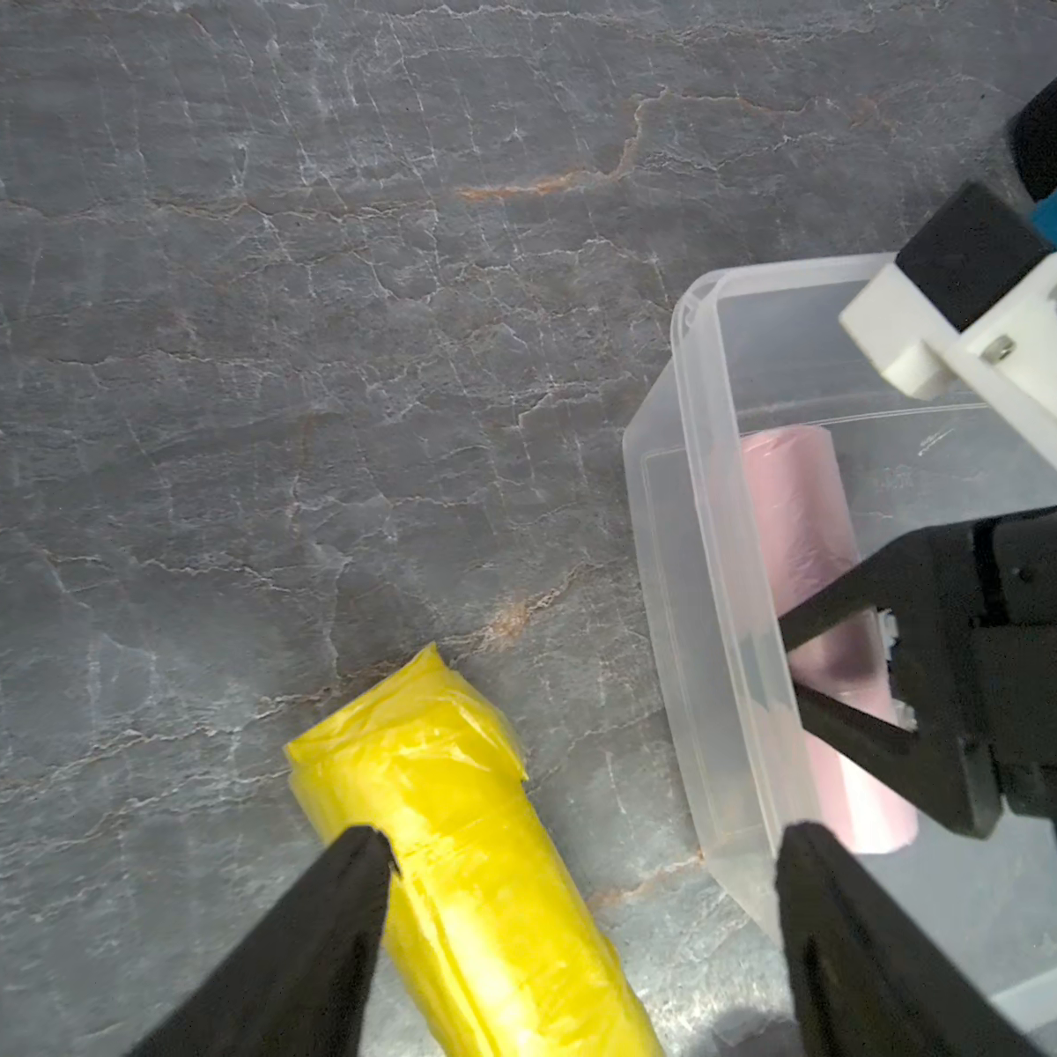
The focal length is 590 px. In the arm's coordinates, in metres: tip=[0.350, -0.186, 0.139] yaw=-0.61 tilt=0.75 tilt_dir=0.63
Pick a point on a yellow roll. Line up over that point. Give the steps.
Yellow roll: at (481, 870)
Where the gripper would land: (491, 774)
Gap right in the image ~ -0.003 m
Gap up in the image ~ -0.023 m
Image right, in the arm's axes = (cos(yaw), sin(yaw)) = (cos(-0.61), sin(-0.61)) = (0.820, -0.573)
Image up, in the arm's axes = (-sin(yaw), cos(yaw)) = (0.573, 0.820)
Move = gap right * image right + gap up * image up = -0.003 * (0.820, -0.573) + (-0.023) * (0.573, 0.820) = (-0.016, -0.017) m
Target = tip + move = (0.350, -0.186) + (-0.016, -0.017) = (0.334, -0.203) m
Length of the move = sqrt((-0.016)**2 + (-0.017)**2) = 0.023 m
Lined up before moving (within 0.02 m)? 0.023 >= 0.02, so no
